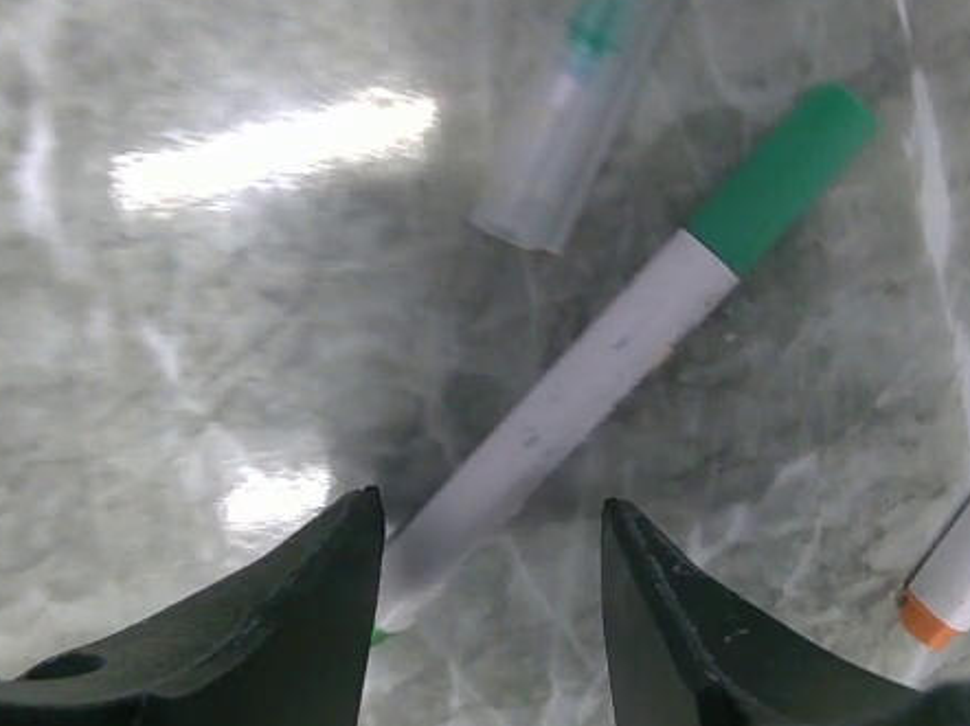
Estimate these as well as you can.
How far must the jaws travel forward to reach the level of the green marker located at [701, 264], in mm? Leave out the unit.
22
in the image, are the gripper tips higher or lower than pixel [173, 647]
Higher
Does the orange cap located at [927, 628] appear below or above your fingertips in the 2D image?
Below
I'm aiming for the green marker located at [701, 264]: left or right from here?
right
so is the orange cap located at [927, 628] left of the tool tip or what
No
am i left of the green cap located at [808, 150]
Yes
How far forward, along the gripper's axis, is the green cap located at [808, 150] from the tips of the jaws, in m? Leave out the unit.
0.032
